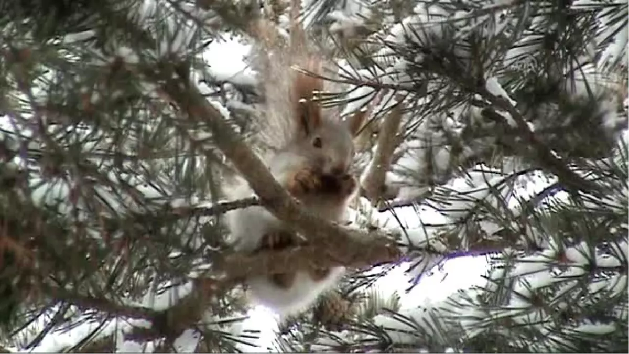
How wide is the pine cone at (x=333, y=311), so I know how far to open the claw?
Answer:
0.03 m
